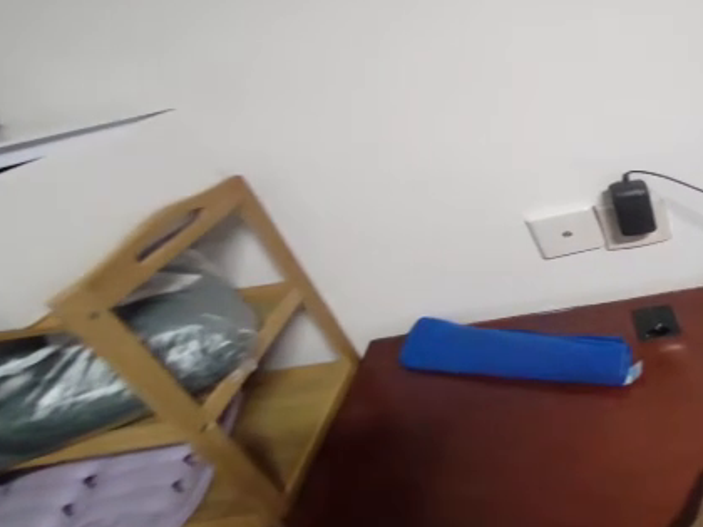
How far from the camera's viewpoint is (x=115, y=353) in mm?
557

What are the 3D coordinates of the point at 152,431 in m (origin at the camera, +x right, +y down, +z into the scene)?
(-0.137, 0.164, 0.628)

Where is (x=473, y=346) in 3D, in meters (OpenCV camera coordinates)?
(0.144, 0.138, 0.739)

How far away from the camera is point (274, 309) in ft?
2.399

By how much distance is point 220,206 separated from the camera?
0.649 meters

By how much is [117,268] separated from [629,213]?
45.5 centimetres

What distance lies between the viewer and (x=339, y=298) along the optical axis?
1.451 metres

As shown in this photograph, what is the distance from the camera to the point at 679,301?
701mm

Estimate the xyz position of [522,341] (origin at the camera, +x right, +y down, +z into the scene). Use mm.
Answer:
(199, 135, 709)

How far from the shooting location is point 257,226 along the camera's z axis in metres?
0.712

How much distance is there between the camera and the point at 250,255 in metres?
0.822

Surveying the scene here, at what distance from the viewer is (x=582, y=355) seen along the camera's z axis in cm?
65.6

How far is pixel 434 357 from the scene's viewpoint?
760mm
